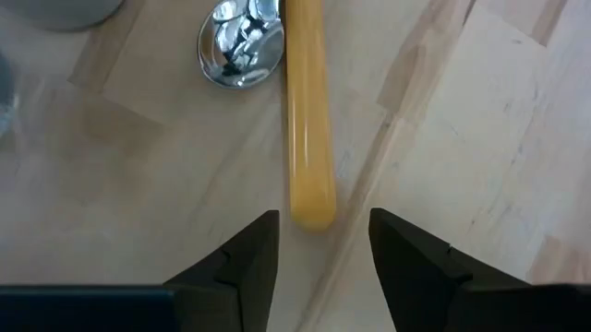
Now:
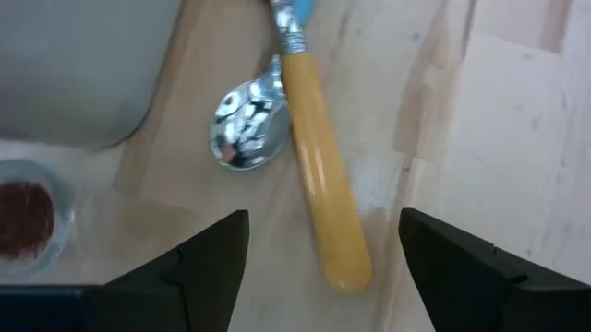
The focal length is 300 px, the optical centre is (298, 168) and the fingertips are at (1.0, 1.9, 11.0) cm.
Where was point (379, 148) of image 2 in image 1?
[365, 98]
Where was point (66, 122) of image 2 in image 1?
out of view
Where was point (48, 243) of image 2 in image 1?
out of view
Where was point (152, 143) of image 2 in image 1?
[126, 38]
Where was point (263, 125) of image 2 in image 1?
[258, 44]
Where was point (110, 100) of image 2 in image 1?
out of view
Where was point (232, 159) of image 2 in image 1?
[222, 66]
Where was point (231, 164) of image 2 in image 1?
[219, 74]
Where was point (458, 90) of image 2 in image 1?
[450, 59]
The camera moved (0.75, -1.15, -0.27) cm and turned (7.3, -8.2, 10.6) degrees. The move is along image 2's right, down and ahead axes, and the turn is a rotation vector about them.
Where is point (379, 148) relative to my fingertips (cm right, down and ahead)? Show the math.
Match in image 1: (365, 98)
Lens distortion: small
Corrected for the turn = (365, 98) rotated by (-7.3, 8.2, -10.6) degrees = (398, 120)
Shift in y = 120 − 148 = -28 px
Pixels from centre = 120 − 168 = -48 px
Depth = (focal length × move down − pixels from centre × move ahead) / shift = (300 × (-1.15) − (-48) × (-0.27)) / (-28) = (-345 − 12.96) / (-28) = -357.96 / (-28) = 12.8 cm
Right of the camera = (x − centre x) × depth / focal length = (379 − 298) × 12.8 / 300 = 3.5 cm
Down from the camera = (y − centre y) × depth / focal length = (148 − 168) × 12.8 / 300 = -0.9 cm
From the fingertips = (right, down, depth) − fingertips = (3.5, -0.9, 12.8) − (1.0, 1.9, 11.0) = (2.5, -2.8, 1.8) cm
Would closing now pinch that exact spot? no
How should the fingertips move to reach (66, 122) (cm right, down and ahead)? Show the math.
Match in image 1: out of view, so can't triangulate
Depth ≈ 9.2 cm
Right of the camera = (x − centre x) × depth / focal length = (66 − 298) × 9.2 / 300 = -7.1 cm
Down from the camera = (y − centre y) × depth / focal length = (122 − 168) × 9.2 / 300 = -1.4 cm
From the fingertips = (right, down, depth) − fingertips = (-7.1, -1.4, 9.2) − (1.0, 1.9, 11.0) = (-8.1, -3.3, -1.8) cm
Would closing now pinch that exact spot? no
